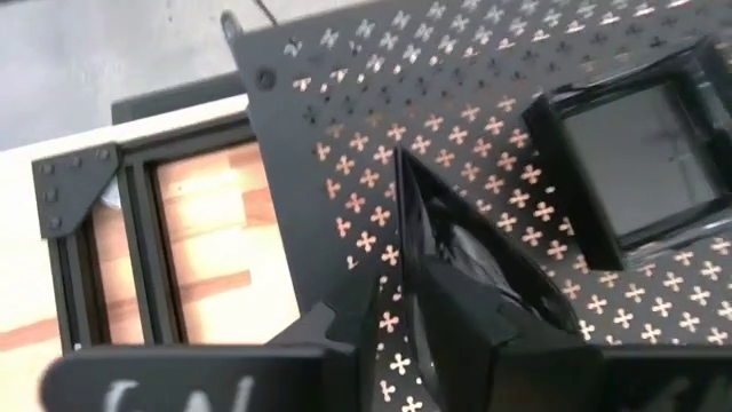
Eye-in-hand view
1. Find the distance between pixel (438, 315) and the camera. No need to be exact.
8 cm
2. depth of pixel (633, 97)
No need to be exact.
14 cm
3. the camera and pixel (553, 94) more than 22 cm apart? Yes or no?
No
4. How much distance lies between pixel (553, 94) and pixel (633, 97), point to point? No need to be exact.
3 cm
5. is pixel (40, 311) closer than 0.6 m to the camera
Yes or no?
Yes
